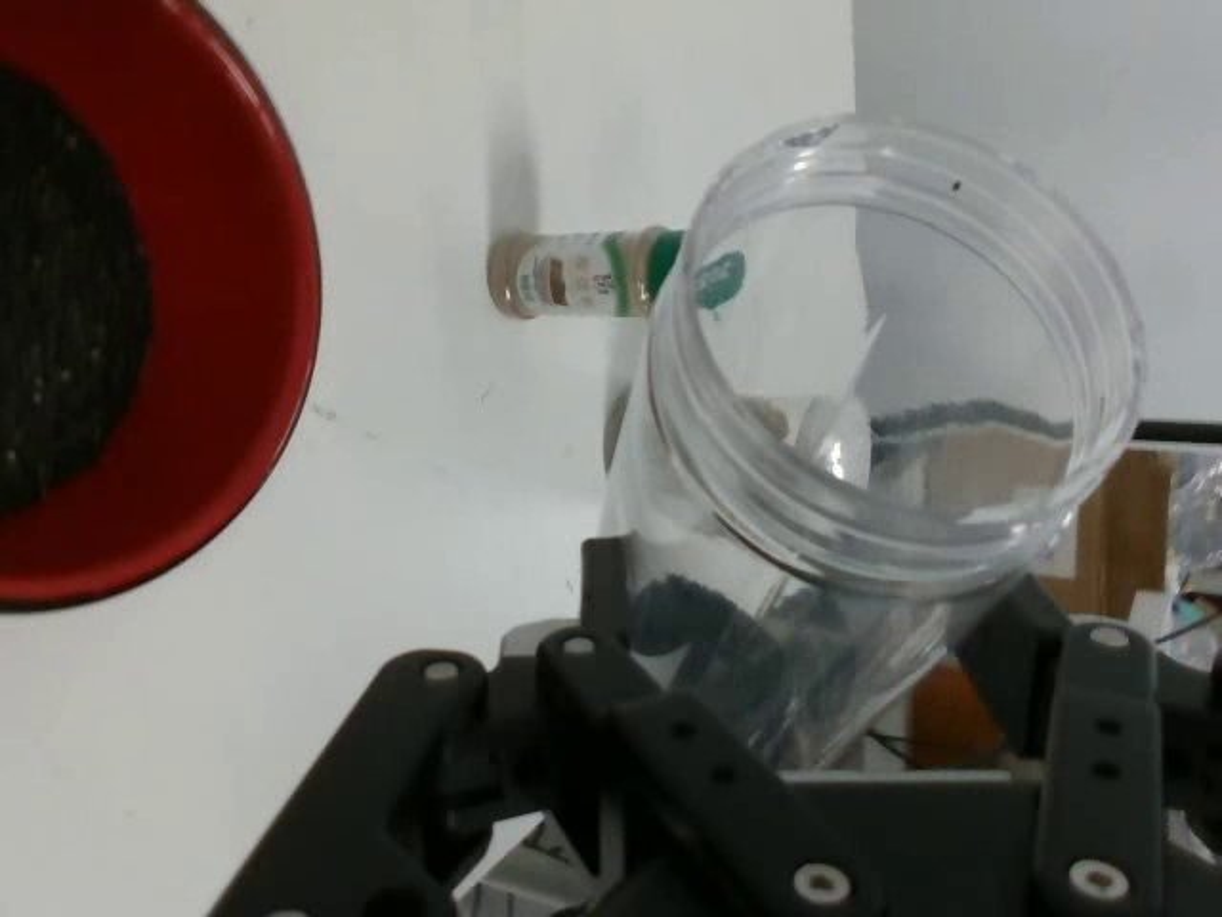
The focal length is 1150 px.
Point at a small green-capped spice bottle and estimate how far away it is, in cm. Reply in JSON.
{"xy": [596, 272], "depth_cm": 45.6}
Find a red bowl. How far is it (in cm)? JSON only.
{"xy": [146, 71], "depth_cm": 29.3}
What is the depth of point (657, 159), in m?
0.596
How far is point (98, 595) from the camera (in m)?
0.270
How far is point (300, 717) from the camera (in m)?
0.410
